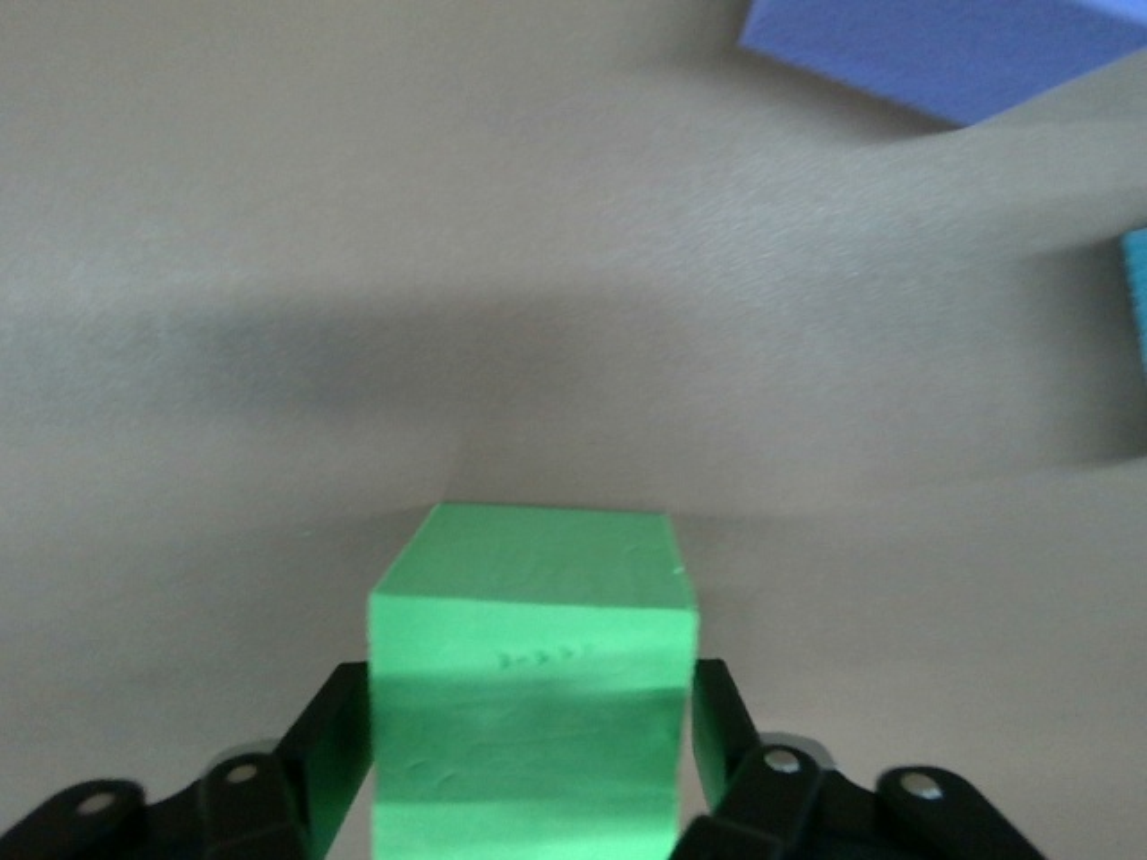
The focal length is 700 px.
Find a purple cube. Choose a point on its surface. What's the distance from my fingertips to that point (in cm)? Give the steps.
Where the fingertips would meet: pixel (532, 685), depth ≈ 16.4 cm
Purple cube: pixel (934, 43), depth ≈ 13.8 cm
Ahead = object depth - fingertip depth = 13.8 - 16.4 = -2.6 cm
Right of the fingertips ≈ 8.2 cm
Down from the fingertips ≈ -13.8 cm
Straight-line distance = sqrt(ahead^2 + right^2 + down^2) = sqrt((-2.6)^2 + 8.2^2 + (-13.8)^2) = 16.3 cm
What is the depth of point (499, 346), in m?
0.18
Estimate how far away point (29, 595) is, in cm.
19.3
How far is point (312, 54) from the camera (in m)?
0.17
